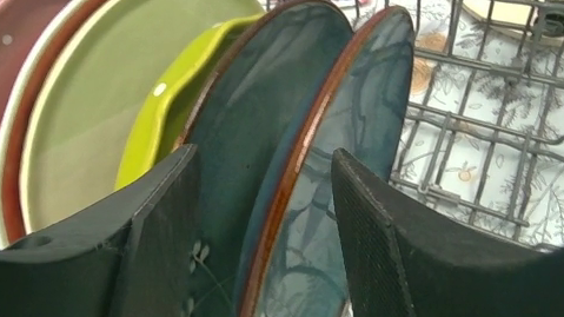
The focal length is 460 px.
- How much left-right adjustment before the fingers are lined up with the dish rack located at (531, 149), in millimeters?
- 191 millimeters right
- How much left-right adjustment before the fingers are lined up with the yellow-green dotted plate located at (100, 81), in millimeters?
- 80 millimeters left
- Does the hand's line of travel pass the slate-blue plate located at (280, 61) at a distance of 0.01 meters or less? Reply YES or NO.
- NO
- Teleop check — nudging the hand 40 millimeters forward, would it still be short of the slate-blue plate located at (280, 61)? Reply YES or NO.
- YES
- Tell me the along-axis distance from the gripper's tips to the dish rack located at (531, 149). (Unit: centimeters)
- approx. 10.4 centimeters
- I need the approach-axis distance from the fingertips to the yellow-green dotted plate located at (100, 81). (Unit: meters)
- approx. 0.067 meters
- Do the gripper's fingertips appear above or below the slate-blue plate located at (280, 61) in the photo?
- below
